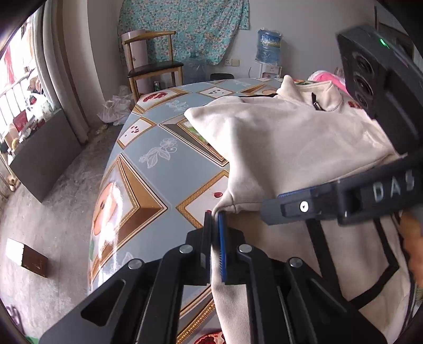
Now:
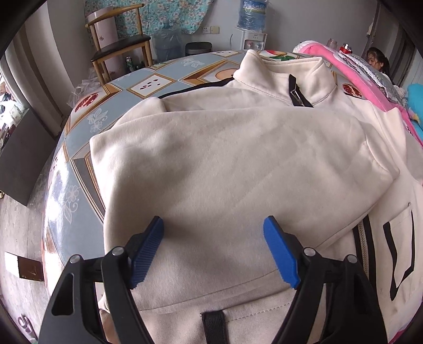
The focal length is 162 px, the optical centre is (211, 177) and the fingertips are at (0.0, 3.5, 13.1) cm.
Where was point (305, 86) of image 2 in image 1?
[322, 101]
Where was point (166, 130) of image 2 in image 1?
[249, 111]
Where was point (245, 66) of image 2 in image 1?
[284, 85]
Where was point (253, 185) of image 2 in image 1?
[306, 143]
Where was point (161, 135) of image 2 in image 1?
[247, 113]
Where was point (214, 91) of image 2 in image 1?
[268, 99]
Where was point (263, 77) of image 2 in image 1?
[296, 93]
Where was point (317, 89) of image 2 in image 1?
[330, 103]
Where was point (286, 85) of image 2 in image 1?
[310, 99]
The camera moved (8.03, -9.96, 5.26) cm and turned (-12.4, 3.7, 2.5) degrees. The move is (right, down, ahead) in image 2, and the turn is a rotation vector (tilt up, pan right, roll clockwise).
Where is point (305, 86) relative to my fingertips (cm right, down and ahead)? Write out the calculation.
Match in image 1: (322, 101)
Lens distortion: too large to triangulate
Depth by eye ~ 19.6 cm
Right of the camera ~ 14.9 cm
Down from the camera ~ -14.5 cm
From the fingertips = (right, down, depth) - fingertips = (14.9, -14.5, 19.6) - (0.0, 3.5, 13.1) = (14.9, -18.0, 6.5) cm
If I closed now, would that point be between the fingertips? no
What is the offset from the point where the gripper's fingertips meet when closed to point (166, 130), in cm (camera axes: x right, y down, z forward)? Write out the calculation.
Match in image 1: (249, 111)
Lens distortion: too large to triangulate
Depth by eye ~ 14.7 cm
Right of the camera ~ -4.3 cm
Down from the camera ~ -4.5 cm
From the fingertips = (right, down, depth) - fingertips = (-4.3, -4.5, 14.7) - (0.0, 3.5, 13.1) = (-4.3, -8.0, 1.6) cm
If I closed now, would that point be between the fingertips? no
